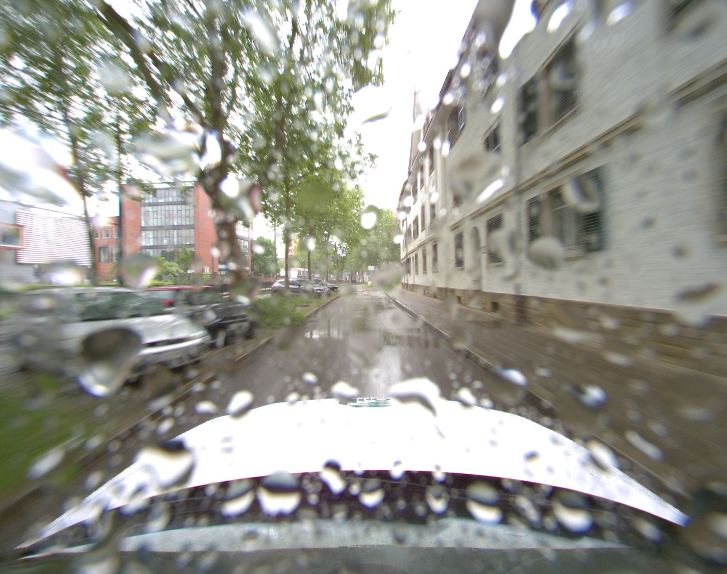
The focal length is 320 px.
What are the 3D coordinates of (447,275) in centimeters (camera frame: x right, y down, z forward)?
(445, -62, 1674)

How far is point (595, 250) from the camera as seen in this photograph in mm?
5960

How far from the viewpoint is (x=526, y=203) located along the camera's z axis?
8500 mm

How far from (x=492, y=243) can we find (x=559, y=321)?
4.14 metres

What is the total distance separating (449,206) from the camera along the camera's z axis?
16.1 m

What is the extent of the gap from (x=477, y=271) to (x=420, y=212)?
1134cm

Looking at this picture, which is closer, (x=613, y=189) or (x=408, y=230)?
(x=613, y=189)

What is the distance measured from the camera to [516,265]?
886 cm

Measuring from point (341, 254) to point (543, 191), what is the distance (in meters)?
41.3

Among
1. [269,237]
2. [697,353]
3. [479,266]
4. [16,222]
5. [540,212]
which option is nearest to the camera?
[697,353]

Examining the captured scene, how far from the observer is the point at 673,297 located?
463cm

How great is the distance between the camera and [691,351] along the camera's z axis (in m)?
4.34

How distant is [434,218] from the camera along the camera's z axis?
19147 mm

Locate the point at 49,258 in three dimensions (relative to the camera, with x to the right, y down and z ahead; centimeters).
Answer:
(-2615, -237, 2610)

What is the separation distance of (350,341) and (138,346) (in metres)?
4.90

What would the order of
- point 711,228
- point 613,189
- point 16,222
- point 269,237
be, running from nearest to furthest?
1. point 711,228
2. point 613,189
3. point 16,222
4. point 269,237

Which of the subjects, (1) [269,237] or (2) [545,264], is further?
(1) [269,237]

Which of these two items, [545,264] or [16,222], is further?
[16,222]

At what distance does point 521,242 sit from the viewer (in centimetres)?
884

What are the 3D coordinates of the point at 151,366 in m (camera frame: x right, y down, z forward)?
(-3.01, 1.11, 4.49)

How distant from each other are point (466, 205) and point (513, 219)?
4442 mm

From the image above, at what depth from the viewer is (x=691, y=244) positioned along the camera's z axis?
433cm

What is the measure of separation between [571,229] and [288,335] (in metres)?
7.99
